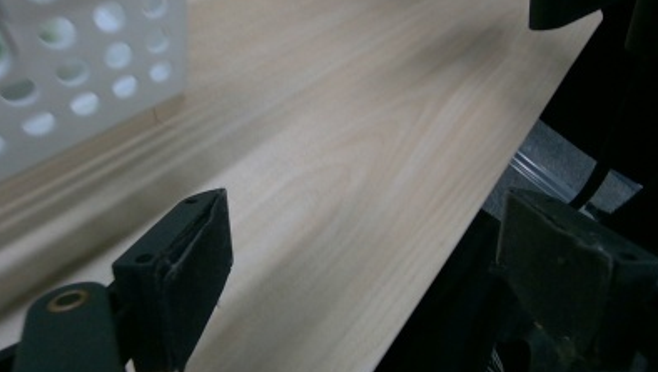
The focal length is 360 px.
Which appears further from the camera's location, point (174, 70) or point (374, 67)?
point (374, 67)

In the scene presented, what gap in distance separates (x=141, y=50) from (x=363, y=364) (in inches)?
5.41

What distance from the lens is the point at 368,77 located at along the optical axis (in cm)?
21.3

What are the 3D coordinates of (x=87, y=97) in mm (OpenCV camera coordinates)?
(-83, -30, 125)

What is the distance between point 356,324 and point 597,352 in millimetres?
88

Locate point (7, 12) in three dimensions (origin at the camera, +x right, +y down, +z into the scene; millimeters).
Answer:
(-78, -42, 89)

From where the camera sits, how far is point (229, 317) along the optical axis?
0.127 m

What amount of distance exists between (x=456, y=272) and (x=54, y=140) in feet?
0.807

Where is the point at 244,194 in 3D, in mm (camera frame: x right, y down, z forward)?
(-35, 3, 152)

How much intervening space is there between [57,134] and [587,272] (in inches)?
6.25

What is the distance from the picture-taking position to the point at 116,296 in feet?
0.214

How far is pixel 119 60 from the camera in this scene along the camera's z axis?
124mm

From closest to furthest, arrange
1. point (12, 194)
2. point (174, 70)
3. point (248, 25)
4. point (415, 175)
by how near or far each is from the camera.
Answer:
point (12, 194) → point (174, 70) → point (415, 175) → point (248, 25)

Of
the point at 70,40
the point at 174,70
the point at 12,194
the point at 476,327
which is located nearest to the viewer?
the point at 70,40

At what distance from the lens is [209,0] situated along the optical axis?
8.11 inches

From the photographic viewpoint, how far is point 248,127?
0.557 ft

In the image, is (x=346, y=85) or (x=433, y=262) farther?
(x=346, y=85)

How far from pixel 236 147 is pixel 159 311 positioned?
107 mm

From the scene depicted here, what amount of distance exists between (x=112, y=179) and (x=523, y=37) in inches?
12.35

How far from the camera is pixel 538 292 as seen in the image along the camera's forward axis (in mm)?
78

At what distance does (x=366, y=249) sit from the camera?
0.156 meters

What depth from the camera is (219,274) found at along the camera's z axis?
0.089m

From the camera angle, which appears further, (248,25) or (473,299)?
(473,299)
